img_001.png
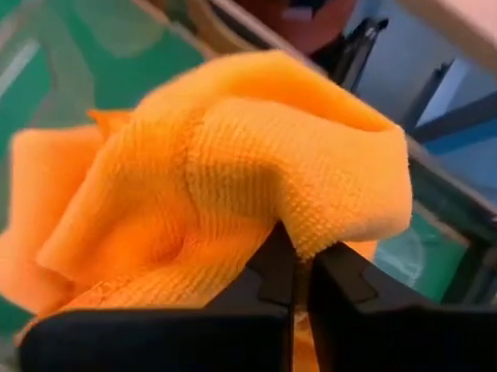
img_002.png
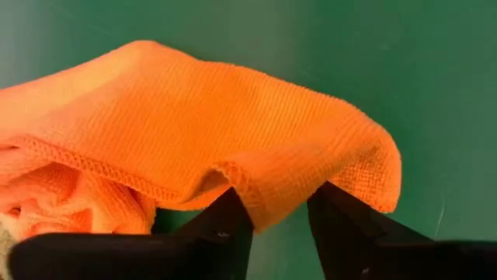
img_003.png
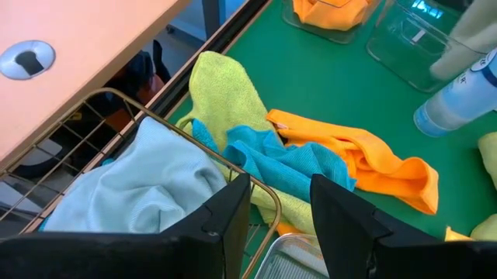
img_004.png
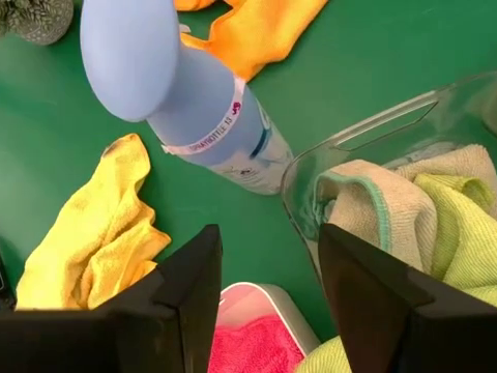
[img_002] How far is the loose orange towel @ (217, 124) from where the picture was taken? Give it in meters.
0.110 m

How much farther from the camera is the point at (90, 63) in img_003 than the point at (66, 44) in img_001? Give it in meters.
0.158 m

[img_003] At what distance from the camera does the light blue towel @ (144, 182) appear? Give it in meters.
0.227 m

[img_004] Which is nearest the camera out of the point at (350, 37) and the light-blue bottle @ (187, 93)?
the light-blue bottle @ (187, 93)

